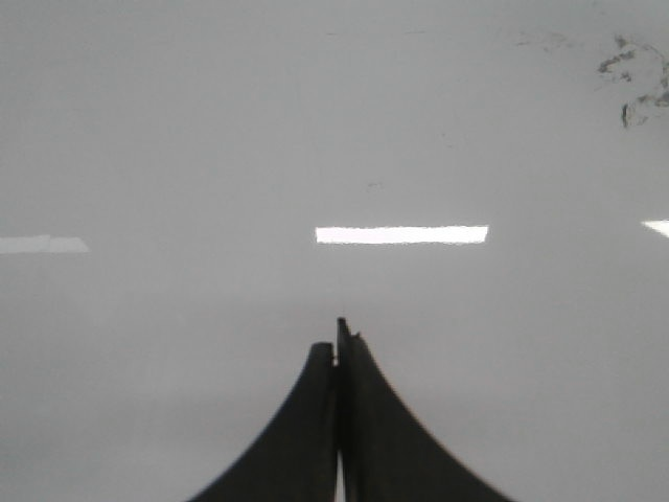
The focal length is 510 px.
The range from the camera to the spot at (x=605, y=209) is 306 millimeters.
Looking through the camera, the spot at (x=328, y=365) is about 100 millimeters away.
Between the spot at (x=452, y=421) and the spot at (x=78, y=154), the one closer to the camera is the spot at (x=452, y=421).
